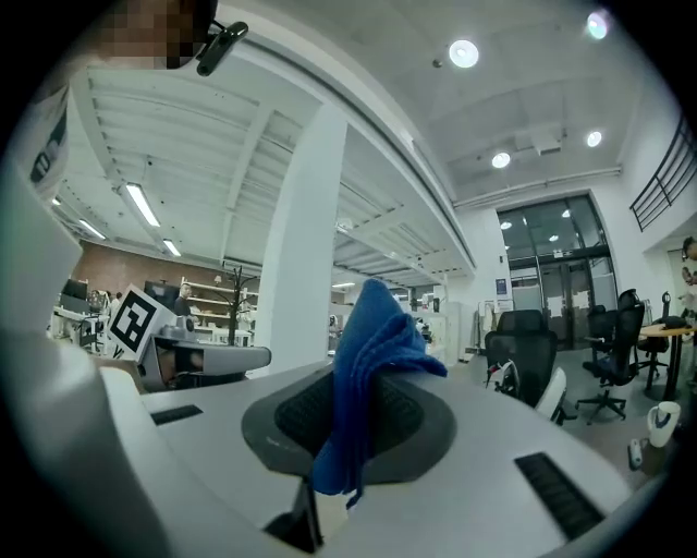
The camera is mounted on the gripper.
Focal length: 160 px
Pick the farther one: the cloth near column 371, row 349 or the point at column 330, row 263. point at column 330, row 263
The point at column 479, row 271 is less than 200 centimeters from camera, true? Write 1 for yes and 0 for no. 0
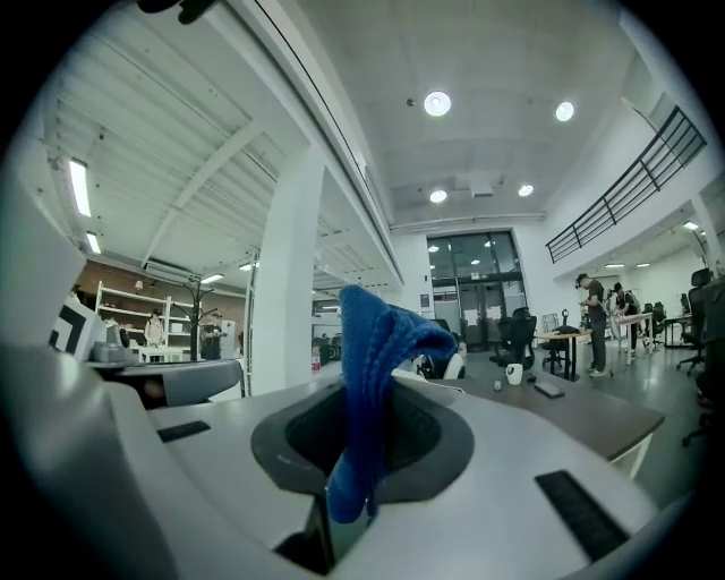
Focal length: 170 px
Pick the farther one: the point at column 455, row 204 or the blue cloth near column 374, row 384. point at column 455, row 204
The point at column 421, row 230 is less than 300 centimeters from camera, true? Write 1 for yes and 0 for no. 0
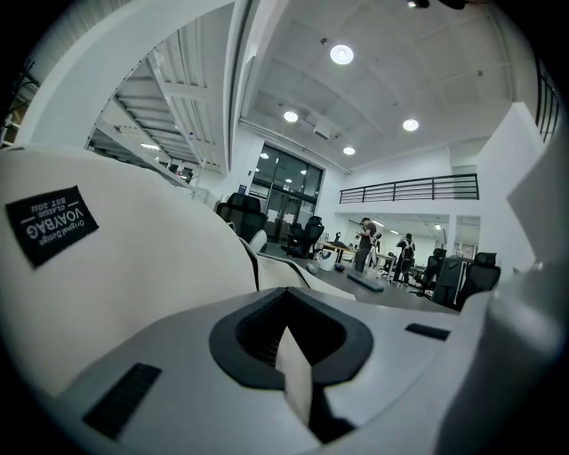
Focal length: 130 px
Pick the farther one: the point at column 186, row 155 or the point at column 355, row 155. point at column 355, row 155
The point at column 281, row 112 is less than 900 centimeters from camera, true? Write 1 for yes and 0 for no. 1
